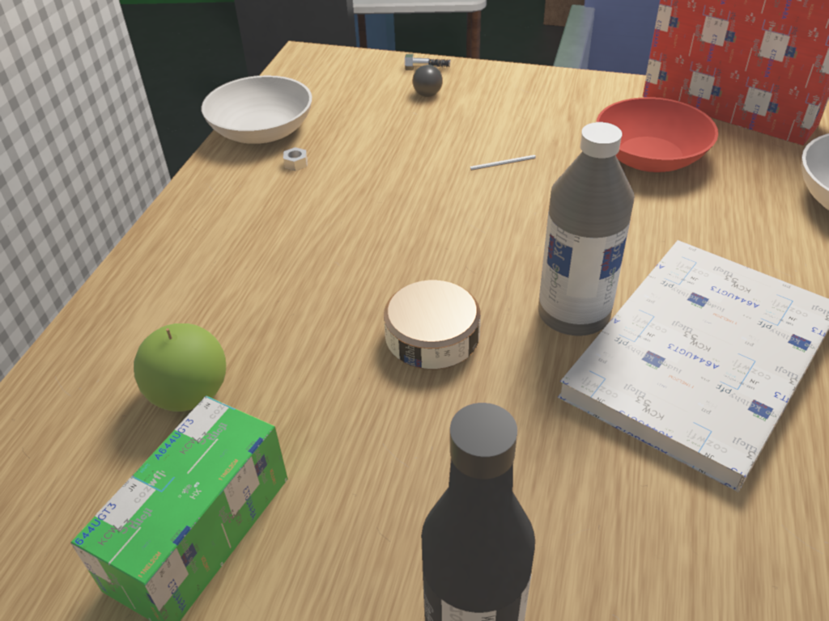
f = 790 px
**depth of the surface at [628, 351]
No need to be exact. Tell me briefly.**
Somewhere near 26in.

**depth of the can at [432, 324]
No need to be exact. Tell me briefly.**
Somewhere near 27in.

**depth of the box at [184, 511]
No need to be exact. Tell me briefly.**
Somewhere near 20in.

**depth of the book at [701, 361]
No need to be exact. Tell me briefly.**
Somewhere near 26in.

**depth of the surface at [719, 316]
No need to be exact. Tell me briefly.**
Somewhere near 27in.

